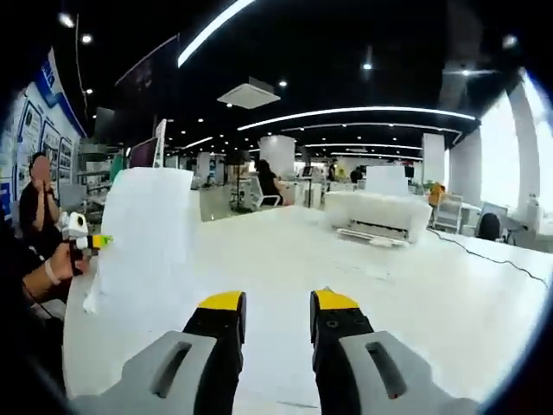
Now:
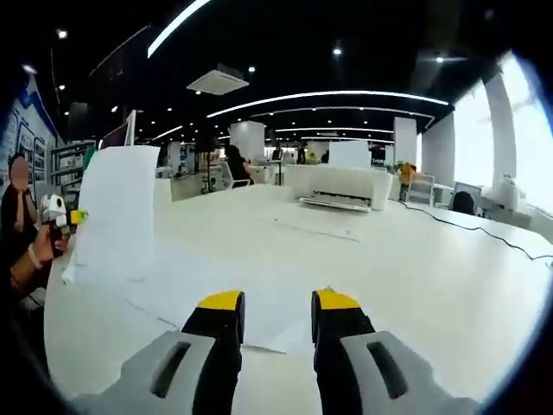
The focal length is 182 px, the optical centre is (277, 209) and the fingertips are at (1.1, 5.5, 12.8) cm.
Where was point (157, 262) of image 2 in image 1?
[181, 289]
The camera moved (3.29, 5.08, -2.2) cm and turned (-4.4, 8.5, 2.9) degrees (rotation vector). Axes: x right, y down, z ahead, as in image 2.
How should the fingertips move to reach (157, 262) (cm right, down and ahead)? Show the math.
Match in image 1: (181, 289)
Lens distortion: too large to triangulate
Estimated depth ≈ 26.5 cm
Right of the camera ≈ -21.4 cm
Down from the camera ≈ 9.4 cm
Offset = (right, down, depth) − fingertips = (-21.4, 9.4, 26.5) − (1.1, 5.5, 12.8) = (-22.5, 3.9, 13.7) cm
Is that point where the fingertips would close? no
